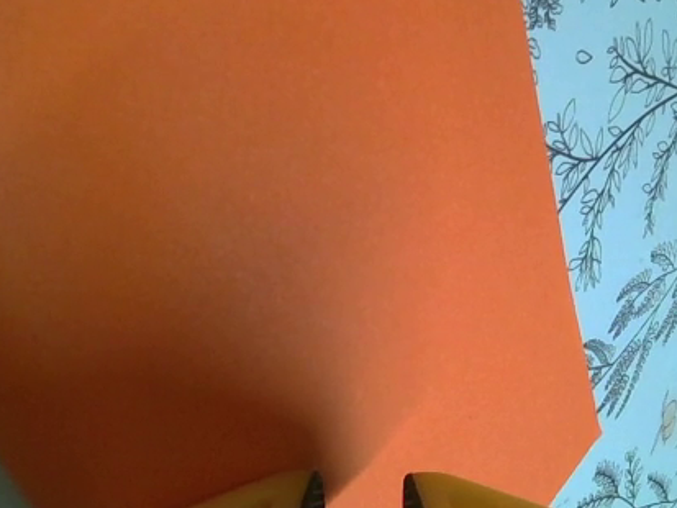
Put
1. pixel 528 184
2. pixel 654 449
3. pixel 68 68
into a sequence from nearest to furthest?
pixel 68 68 < pixel 528 184 < pixel 654 449

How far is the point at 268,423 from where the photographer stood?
87mm

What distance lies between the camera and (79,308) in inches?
2.63

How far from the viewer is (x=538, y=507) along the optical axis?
75mm

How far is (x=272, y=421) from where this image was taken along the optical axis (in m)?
0.09

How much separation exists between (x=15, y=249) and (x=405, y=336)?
6.1 centimetres

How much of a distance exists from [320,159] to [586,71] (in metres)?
0.07

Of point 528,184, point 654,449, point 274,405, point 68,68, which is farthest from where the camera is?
point 654,449

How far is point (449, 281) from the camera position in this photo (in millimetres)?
108

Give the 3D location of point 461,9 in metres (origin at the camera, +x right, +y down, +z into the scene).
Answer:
(0.019, -0.037, 0.097)

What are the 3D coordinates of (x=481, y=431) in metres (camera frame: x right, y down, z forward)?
(0.028, 0.035, 0.123)

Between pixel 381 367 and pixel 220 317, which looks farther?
pixel 381 367

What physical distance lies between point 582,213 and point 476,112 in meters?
0.04

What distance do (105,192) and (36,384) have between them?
0.02 metres

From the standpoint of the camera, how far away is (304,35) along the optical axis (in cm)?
7.9

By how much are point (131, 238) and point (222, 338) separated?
18 mm

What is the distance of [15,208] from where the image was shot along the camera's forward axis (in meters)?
0.06

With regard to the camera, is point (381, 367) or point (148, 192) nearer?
point (148, 192)

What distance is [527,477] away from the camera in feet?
0.46

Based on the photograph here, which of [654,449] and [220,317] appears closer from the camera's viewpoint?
[220,317]

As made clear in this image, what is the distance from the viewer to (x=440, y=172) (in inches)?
3.98

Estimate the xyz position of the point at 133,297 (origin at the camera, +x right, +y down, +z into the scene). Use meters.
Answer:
(-0.022, 0.005, 0.070)

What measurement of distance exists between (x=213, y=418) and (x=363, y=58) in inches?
2.01
